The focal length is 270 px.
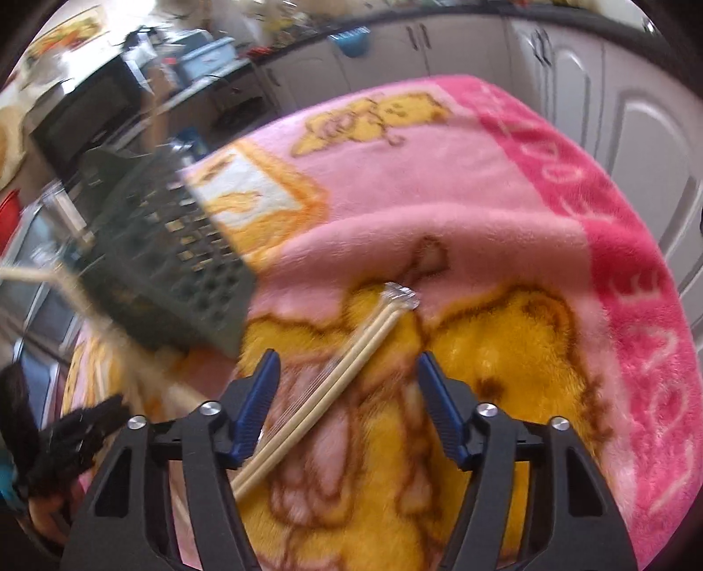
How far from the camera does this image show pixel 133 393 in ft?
0.550

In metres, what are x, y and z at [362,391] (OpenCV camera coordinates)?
(0.007, 0.050, 0.126)

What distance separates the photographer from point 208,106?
1.173m

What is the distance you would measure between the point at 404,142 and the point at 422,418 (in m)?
0.248

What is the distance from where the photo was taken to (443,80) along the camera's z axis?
34.6 cm

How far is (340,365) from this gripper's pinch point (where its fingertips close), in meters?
0.007

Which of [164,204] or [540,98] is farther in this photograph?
[540,98]

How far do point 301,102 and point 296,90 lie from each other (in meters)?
0.081

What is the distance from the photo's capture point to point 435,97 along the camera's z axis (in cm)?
29.9

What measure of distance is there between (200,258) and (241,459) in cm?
11.8

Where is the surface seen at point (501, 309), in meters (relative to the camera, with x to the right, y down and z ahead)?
(0.079, 0.011, 0.124)

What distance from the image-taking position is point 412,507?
0.284 ft

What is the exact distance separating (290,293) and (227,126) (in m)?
1.311

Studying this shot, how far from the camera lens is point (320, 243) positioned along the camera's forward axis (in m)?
0.178

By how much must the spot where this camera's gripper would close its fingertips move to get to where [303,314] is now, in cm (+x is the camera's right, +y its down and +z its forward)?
(-2.9, -2.1, 3.5)

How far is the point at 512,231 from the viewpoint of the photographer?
0.129 m

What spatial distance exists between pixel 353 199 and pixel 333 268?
0.073 metres

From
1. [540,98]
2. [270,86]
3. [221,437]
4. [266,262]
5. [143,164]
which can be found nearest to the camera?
[221,437]

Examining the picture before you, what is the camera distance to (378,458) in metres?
0.105

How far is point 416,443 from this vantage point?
10.4 cm

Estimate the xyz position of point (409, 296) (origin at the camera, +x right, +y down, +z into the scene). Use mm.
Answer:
(33, 4, 144)

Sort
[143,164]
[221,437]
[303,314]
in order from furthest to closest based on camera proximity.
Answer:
[303,314] → [143,164] → [221,437]

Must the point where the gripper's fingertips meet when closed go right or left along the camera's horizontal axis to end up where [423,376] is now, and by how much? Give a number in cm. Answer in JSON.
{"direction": "right", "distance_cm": 3.0}

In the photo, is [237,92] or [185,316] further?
[237,92]

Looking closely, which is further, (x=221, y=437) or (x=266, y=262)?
(x=266, y=262)

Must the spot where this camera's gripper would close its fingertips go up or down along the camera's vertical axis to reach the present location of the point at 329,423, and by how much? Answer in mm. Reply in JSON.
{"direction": "down", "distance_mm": 30}

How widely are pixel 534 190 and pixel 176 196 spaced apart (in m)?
0.238
